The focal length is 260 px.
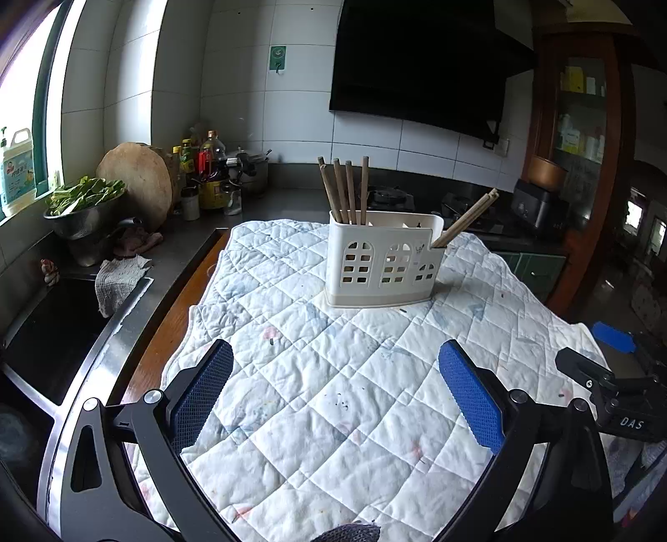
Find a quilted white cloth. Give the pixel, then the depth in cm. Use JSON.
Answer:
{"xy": [334, 396], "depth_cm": 27.0}

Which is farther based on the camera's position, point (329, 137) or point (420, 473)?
point (329, 137)

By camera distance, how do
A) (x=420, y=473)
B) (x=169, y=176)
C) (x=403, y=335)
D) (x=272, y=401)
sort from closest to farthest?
(x=420, y=473) < (x=272, y=401) < (x=403, y=335) < (x=169, y=176)

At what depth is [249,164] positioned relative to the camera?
0.887 meters

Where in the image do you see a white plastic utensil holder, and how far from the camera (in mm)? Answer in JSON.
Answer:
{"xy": [381, 260], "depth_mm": 375}

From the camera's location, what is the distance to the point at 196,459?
17.6cm

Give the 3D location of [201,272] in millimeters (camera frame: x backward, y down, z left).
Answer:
(-484, 5, 280)

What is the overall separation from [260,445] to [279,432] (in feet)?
0.084

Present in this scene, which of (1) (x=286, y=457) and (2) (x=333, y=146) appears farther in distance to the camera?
(2) (x=333, y=146)

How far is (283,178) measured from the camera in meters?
1.128

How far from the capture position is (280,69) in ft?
2.897

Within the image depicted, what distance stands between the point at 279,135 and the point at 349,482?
1.227 meters

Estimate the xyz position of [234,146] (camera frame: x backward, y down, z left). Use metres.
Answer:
(-1.052, -0.580, 0.482)

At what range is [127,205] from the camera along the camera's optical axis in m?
0.582

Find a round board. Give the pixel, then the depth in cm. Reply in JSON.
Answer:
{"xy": [138, 184], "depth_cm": 55.5}

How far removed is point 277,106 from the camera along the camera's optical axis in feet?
3.217

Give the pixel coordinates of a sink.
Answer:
(46, 337)

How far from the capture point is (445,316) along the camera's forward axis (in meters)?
0.408

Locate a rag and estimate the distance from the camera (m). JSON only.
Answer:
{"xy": [118, 281], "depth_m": 0.421}

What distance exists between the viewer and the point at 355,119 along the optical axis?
1.043 meters

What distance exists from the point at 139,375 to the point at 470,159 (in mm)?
1539

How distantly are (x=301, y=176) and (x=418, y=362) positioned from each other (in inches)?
40.41
